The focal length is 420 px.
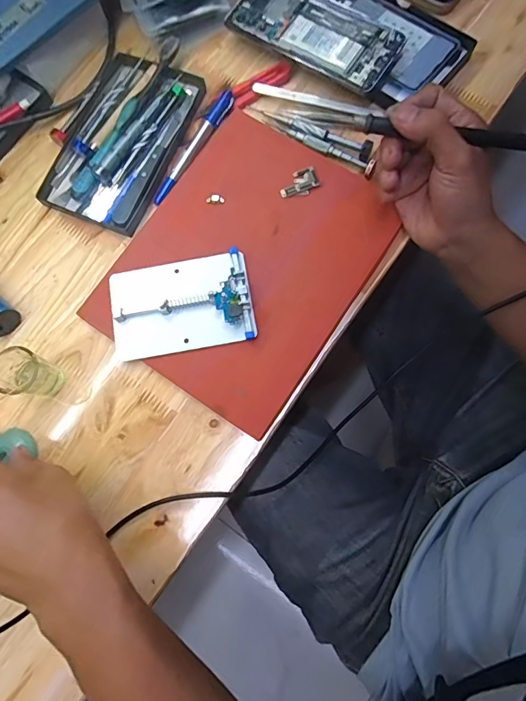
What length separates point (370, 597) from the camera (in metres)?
0.416

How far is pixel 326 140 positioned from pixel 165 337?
23.5 centimetres

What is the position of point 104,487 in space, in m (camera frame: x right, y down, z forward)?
(-0.128, 0.110, 0.339)

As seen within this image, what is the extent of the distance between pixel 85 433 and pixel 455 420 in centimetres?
39.7

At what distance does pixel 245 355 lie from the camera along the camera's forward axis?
0.353 meters

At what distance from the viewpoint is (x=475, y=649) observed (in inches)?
11.87

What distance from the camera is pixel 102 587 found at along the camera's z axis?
0.830ft

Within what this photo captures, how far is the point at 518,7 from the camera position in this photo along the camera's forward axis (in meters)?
0.412

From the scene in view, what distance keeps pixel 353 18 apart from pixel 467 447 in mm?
447

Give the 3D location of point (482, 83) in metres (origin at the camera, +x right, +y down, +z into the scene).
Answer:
(0.210, -0.256, 0.401)

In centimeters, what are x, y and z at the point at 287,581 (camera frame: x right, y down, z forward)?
(2.5, 24.0, 44.0)

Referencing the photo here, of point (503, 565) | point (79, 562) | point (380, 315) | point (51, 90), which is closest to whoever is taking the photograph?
point (79, 562)

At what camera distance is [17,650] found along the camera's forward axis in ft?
1.047

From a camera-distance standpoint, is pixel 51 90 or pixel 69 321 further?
pixel 51 90

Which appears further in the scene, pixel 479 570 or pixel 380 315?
pixel 380 315

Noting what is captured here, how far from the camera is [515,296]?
35.2cm

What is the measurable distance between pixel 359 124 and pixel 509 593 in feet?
1.192

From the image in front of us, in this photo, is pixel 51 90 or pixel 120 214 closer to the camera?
pixel 120 214

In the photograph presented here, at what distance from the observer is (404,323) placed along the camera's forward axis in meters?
0.551

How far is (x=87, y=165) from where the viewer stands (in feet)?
1.282

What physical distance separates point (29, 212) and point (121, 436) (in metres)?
0.234

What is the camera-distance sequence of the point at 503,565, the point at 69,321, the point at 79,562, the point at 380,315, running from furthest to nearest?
1. the point at 380,315
2. the point at 69,321
3. the point at 503,565
4. the point at 79,562

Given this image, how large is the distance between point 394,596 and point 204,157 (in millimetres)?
458
